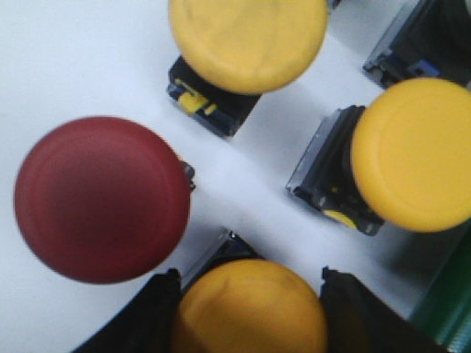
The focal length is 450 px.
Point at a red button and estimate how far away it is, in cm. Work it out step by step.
Pixel: (103, 193)
Endpoints: (15, 200), (189, 200)
Size in pixels = 189 − 15 = 174 px
Physical size ≈ 3.8 cm
Distance from the camera = focal length × physical size ÷ size in pixels = 450 × 3.8 ÷ 174 = 9.8 cm
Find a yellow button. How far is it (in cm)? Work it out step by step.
Pixel: (427, 154)
Endpoints: (392, 221), (460, 86)
Size in pixels = √((460 − 392)² + (221 − 86)²) = 151 px
Physical size ≈ 3.7 cm
Distance from the camera = focal length × physical size ÷ size in pixels = 450 × 3.7 ÷ 151 = 11.0 cm
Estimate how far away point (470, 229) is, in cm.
13.1
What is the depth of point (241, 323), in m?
0.108
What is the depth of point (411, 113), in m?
0.111
